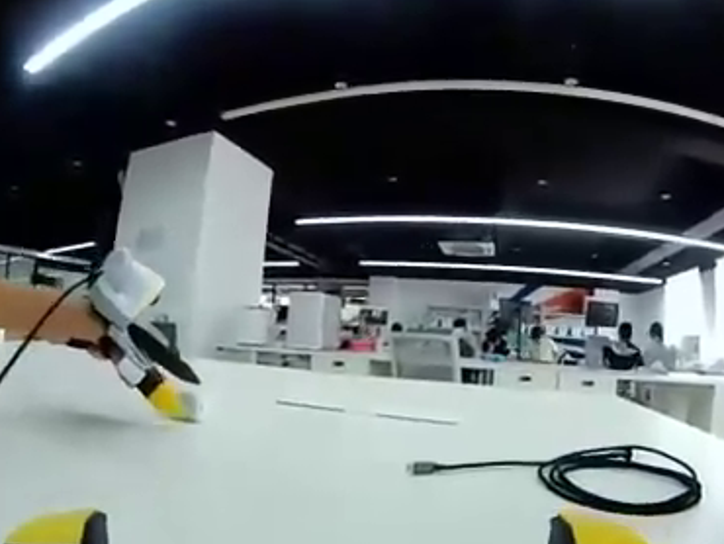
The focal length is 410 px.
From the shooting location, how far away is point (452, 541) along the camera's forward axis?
0.664 feet

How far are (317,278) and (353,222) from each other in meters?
0.897

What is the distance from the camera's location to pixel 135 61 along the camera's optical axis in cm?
244.5

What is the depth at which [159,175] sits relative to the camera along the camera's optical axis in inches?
134.92

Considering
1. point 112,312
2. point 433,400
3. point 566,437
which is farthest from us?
point 433,400

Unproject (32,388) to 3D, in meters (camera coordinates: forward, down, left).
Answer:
(0.503, 0.170, 0.545)

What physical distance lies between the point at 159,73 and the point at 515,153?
3131 millimetres

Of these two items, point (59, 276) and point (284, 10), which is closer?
point (284, 10)

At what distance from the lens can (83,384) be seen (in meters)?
0.613

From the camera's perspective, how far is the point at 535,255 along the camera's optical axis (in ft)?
18.580

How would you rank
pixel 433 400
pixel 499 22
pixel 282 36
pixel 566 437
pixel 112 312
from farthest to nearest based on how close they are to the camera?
pixel 282 36 → pixel 499 22 → pixel 433 400 → pixel 566 437 → pixel 112 312

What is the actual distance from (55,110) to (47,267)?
342.6 centimetres

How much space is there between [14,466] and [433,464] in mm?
364

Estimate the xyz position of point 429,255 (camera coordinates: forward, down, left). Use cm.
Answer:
(572.2, -24.4, -94.0)

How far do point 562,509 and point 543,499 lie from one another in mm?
24

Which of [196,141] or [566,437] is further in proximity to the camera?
[196,141]

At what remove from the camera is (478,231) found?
17.818 feet

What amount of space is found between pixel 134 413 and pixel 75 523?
45.7cm

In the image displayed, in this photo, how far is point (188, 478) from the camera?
26.7cm

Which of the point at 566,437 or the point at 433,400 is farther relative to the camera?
the point at 433,400

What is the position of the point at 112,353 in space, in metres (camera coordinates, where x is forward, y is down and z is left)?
(0.384, 0.080, 0.271)

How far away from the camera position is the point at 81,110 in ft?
9.398

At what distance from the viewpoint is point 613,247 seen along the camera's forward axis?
17.172 feet
